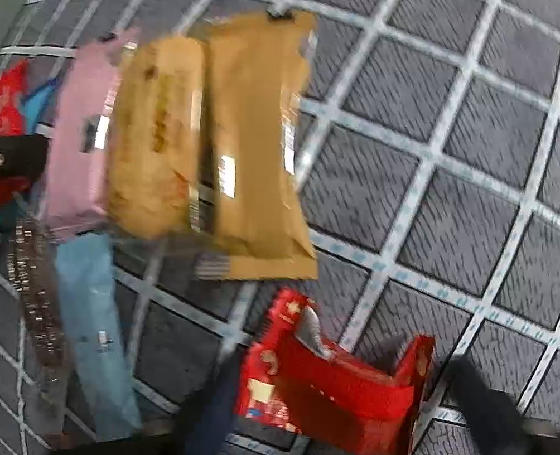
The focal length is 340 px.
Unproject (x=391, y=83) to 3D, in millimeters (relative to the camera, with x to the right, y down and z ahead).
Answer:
(41, -58, 124)

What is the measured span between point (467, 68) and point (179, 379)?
179mm

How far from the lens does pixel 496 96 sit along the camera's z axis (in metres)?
0.116

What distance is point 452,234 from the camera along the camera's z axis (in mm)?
117

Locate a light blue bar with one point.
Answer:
(92, 328)

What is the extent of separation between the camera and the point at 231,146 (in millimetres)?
122

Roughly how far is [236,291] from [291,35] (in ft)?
0.342

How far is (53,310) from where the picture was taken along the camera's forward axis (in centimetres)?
15.0

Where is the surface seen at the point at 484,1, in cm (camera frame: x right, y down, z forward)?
(8.8, -11.3, 11.8)

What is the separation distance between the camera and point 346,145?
0.126 m

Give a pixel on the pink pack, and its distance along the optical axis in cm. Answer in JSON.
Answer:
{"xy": [81, 139], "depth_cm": 12.8}

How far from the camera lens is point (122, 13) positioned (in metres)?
0.151

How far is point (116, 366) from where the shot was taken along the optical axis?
0.135m

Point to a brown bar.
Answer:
[39,306]

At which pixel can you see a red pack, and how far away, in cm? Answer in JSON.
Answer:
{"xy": [335, 384], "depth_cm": 10.6}

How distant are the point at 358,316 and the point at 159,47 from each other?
0.137m

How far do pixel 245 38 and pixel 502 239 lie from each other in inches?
5.13

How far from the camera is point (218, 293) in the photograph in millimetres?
133
